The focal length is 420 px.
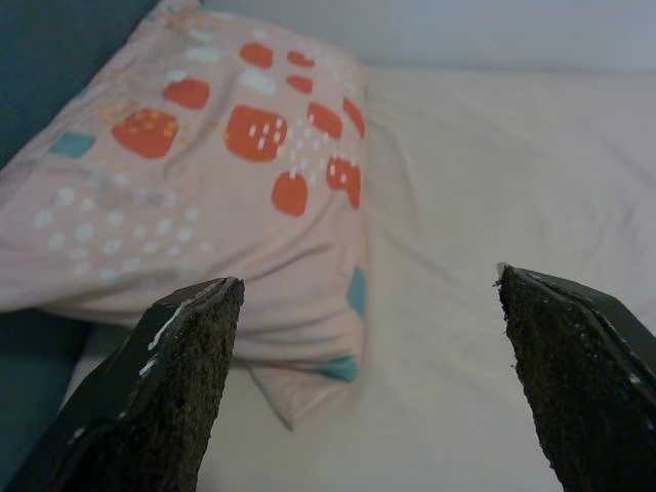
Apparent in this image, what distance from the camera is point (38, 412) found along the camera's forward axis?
39.8 centimetres

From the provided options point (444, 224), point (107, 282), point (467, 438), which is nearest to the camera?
point (107, 282)

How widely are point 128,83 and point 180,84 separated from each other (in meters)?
0.05

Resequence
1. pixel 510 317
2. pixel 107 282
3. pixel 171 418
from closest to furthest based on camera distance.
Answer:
pixel 171 418, pixel 510 317, pixel 107 282

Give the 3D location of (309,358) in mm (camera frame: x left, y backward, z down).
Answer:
(21, -390, 105)

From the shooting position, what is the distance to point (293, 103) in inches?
19.79

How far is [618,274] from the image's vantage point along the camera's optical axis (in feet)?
1.63

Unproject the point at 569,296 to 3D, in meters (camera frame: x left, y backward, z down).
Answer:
(-0.045, -0.079, 0.010)

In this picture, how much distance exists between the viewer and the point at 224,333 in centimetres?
9.6

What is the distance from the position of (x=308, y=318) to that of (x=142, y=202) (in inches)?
6.83

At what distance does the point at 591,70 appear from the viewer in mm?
910

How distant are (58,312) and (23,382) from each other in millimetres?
112

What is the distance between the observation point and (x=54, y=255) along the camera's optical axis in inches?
12.16

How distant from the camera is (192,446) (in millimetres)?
76

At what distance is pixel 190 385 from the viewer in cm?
7.5

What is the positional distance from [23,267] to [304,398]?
253 mm

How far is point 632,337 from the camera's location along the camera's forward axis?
0.215 feet

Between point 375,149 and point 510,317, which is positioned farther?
point 375,149

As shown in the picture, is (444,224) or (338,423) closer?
(338,423)

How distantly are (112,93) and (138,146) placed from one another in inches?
3.72

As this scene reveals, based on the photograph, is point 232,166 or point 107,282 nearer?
point 107,282

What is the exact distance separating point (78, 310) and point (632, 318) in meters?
0.36

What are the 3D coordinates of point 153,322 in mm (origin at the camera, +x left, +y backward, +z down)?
(32, -74, 14)
